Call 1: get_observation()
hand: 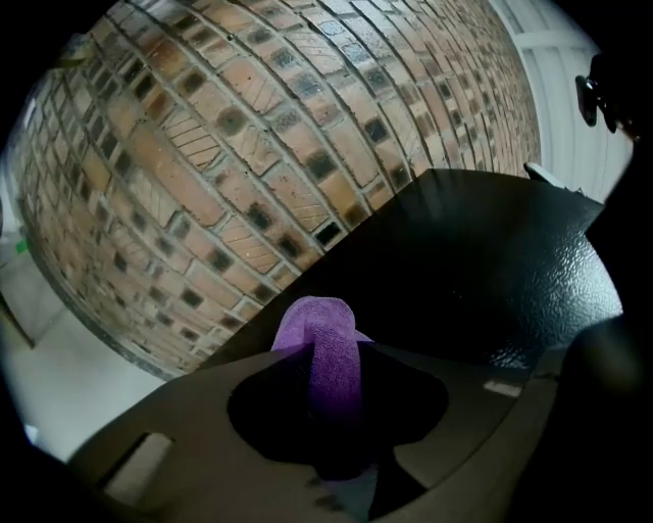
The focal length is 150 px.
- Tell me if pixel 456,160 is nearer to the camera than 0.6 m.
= yes
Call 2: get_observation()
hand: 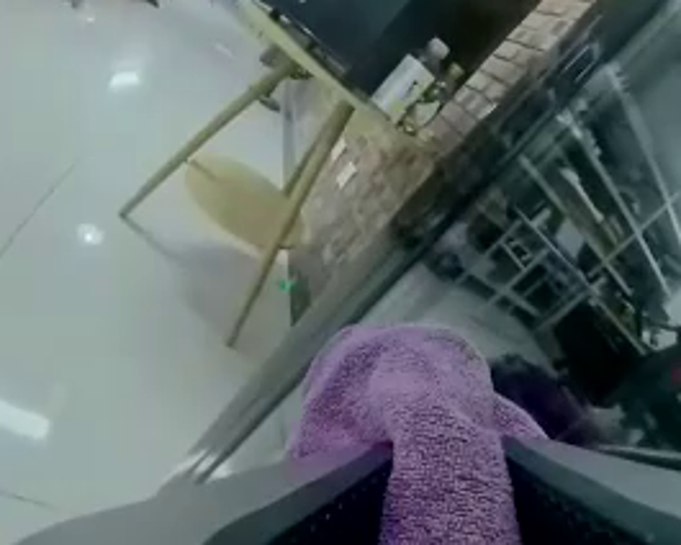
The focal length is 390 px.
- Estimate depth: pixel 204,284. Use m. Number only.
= 1.165
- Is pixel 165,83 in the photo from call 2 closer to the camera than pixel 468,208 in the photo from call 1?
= no
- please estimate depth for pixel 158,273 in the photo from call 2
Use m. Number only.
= 1.091
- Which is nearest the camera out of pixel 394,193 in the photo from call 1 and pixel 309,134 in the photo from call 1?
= pixel 309,134 in the photo from call 1
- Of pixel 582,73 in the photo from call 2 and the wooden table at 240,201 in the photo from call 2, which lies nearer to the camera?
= pixel 582,73 in the photo from call 2
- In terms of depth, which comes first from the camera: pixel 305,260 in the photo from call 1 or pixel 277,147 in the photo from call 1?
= pixel 277,147 in the photo from call 1
